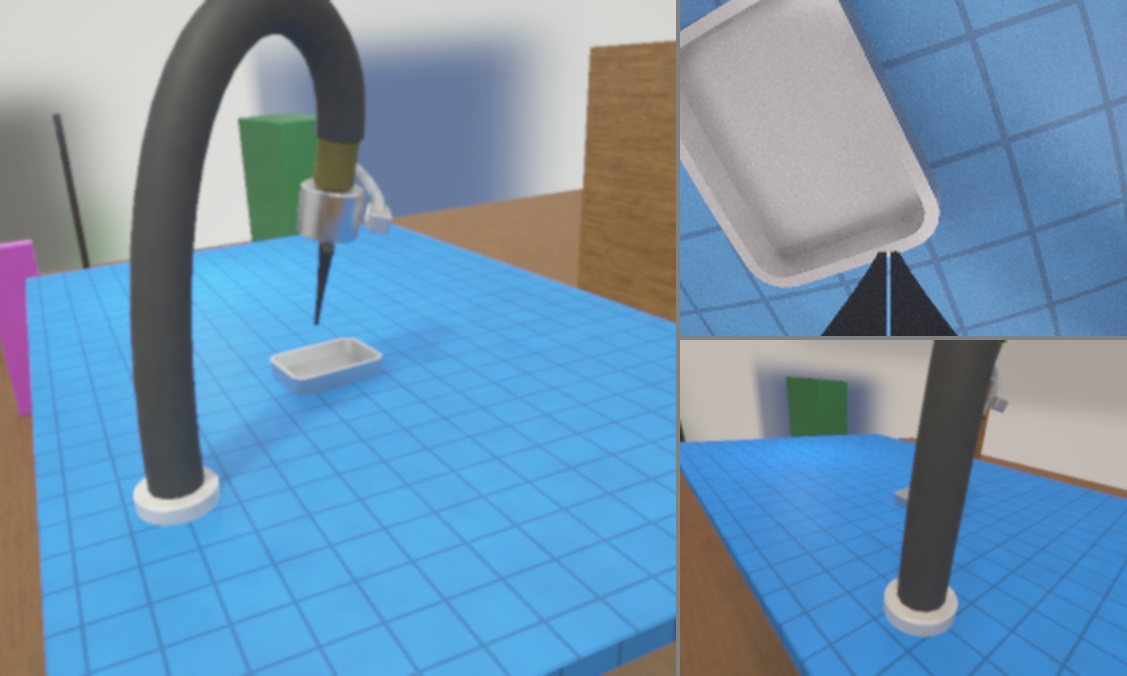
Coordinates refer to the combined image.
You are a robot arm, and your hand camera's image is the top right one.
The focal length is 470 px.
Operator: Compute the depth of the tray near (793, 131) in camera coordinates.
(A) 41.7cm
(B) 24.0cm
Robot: B
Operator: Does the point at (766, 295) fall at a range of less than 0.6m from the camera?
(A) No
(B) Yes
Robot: B
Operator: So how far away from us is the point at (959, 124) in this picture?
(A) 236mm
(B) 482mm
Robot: A
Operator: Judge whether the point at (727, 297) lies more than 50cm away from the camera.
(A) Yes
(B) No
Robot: B
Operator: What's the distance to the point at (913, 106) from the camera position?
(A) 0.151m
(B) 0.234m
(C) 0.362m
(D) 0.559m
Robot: B
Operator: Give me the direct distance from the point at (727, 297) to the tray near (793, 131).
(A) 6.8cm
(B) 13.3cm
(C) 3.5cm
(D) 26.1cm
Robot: B
